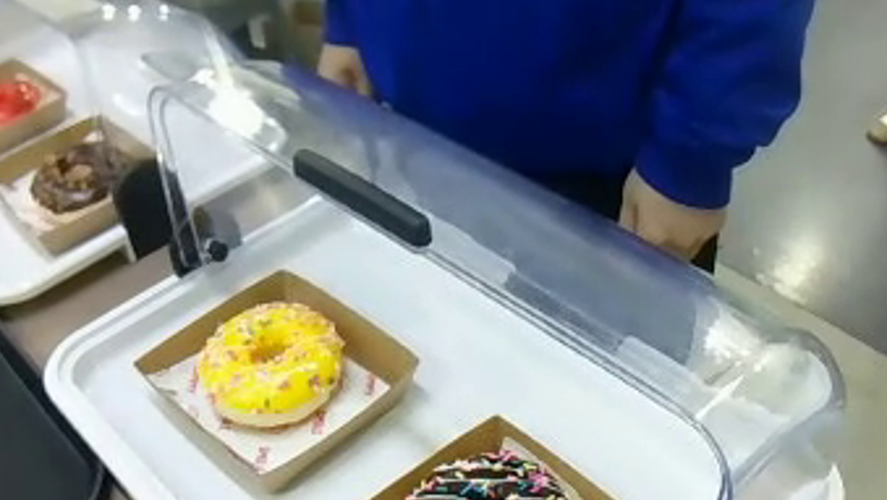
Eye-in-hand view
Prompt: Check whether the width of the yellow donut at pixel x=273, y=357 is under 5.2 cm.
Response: Nope.

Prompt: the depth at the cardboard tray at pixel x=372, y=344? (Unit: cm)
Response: It's 60 cm away.

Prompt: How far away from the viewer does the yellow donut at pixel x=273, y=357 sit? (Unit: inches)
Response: It's roughly 24 in from the lens.

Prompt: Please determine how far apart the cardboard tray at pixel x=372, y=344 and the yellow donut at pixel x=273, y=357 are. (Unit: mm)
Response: It's about 65 mm.

